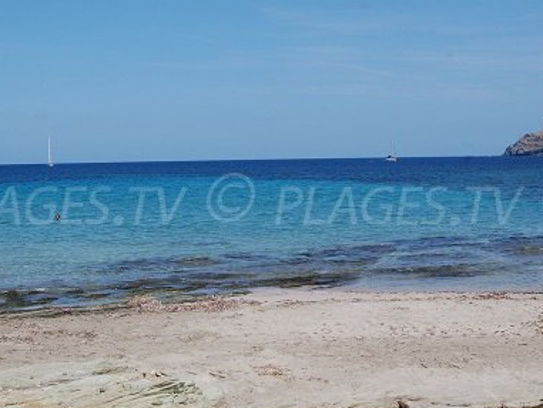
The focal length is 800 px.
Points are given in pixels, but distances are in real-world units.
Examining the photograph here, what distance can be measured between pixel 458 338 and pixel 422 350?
1.51m

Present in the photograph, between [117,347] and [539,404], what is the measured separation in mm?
8952

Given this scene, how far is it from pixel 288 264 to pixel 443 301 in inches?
431

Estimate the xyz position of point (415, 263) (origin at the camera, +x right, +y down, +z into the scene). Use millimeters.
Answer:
(5688, 2340, 31728)

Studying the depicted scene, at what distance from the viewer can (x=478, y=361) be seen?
14.5 metres

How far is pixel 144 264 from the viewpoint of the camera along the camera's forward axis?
32.0 meters

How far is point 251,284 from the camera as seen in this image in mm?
26786

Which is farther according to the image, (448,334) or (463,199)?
(463,199)

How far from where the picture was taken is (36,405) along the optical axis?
10.7 m

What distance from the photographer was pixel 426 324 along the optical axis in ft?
60.3

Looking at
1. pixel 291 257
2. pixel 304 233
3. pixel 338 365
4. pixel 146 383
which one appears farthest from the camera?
pixel 304 233

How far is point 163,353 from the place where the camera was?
15632 mm

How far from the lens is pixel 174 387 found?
1165 cm

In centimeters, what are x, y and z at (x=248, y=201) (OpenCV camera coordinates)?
(-198, -18, 6991)

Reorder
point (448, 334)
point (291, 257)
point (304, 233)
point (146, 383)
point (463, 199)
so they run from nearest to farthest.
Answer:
point (146, 383), point (448, 334), point (291, 257), point (304, 233), point (463, 199)

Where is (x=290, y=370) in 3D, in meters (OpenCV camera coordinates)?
(0.33, 2.92, 14.05)

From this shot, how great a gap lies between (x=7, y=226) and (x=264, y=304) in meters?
31.1

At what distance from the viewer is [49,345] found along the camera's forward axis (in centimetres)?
1680

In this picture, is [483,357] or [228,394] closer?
[228,394]

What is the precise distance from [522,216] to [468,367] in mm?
39531

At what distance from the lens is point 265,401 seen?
11.9 m

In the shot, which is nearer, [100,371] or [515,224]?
[100,371]

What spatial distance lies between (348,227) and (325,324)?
27873 mm
